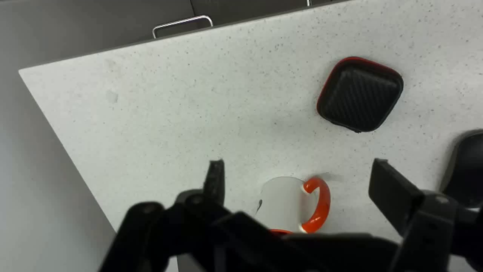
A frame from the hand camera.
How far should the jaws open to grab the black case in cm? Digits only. 7.2
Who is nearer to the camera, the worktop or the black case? black case
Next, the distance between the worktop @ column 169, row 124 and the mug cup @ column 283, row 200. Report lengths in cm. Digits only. 19.0
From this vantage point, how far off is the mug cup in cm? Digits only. 35.6
